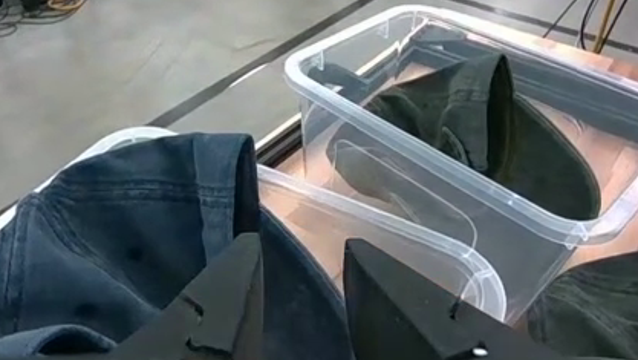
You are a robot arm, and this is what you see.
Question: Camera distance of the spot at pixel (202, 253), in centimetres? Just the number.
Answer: 28.6

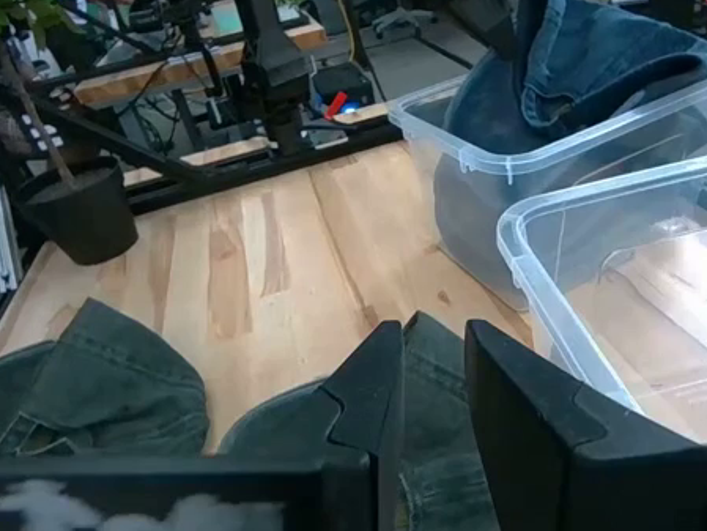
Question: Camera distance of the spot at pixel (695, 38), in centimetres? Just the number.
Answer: 38.6

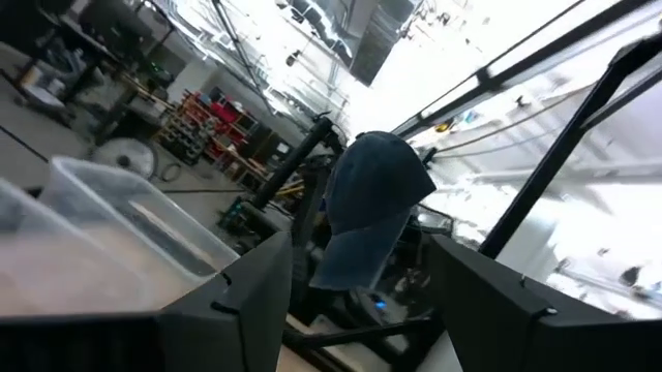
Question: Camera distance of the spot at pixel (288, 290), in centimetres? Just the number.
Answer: 9.5

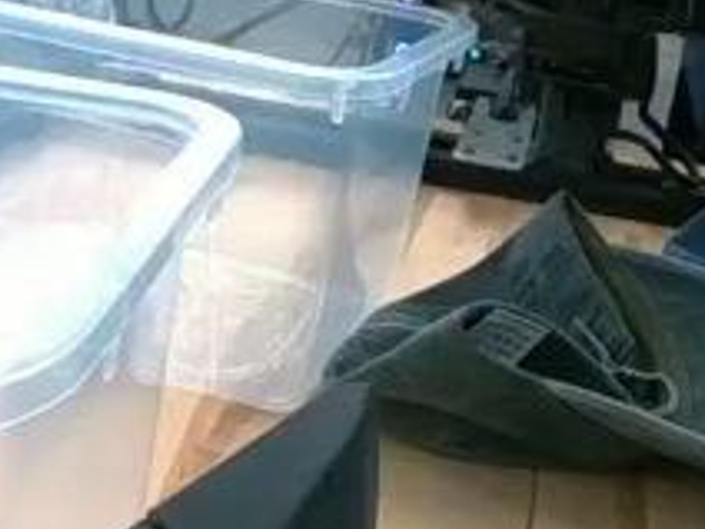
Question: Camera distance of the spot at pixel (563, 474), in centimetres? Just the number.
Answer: 36.6

